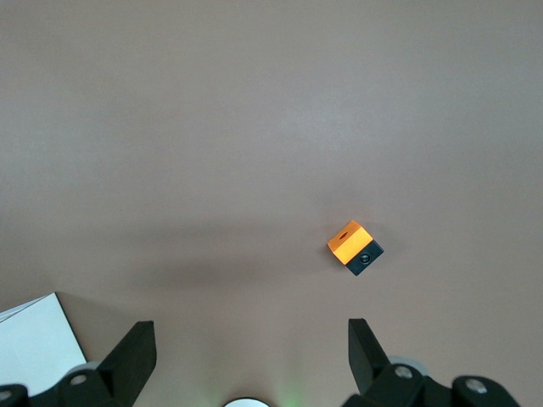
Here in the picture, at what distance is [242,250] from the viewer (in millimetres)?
685

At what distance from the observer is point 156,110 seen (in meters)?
0.648

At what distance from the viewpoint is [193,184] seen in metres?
0.668

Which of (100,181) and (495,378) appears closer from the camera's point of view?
(100,181)

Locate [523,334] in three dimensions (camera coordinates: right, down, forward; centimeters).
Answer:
(53.8, 27.9, 69.9)

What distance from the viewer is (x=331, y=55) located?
0.628 metres

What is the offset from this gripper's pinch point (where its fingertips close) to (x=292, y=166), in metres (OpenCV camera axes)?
(0.048, -0.136, 0.496)

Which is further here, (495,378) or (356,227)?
(495,378)

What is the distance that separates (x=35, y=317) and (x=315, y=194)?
1.928 feet

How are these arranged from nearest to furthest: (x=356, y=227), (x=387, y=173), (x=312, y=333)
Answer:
(x=356, y=227)
(x=387, y=173)
(x=312, y=333)

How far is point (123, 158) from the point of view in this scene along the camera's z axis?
662 mm

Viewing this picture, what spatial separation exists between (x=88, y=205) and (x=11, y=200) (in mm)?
163

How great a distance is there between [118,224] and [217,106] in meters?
0.319

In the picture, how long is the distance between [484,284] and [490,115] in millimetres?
347

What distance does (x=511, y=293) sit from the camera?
0.688 metres

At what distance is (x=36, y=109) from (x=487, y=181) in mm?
918

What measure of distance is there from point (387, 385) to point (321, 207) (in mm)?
573

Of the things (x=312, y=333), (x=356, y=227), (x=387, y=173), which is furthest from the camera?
(x=312, y=333)

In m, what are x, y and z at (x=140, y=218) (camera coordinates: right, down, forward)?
(-0.276, 0.028, 0.679)

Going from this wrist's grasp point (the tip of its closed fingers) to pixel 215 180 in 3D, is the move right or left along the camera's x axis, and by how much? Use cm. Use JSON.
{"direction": "left", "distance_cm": 10.7}

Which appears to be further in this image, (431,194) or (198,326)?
(198,326)

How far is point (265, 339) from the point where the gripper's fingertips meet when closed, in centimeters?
59.5

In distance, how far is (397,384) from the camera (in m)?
0.100

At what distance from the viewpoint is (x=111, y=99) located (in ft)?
2.120

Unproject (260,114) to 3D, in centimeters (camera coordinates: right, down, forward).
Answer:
(-2.5, -17.9, 64.6)

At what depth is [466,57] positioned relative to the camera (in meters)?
0.624

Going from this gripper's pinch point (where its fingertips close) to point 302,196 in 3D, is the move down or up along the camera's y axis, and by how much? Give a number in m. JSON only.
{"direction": "up", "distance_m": 0.077}
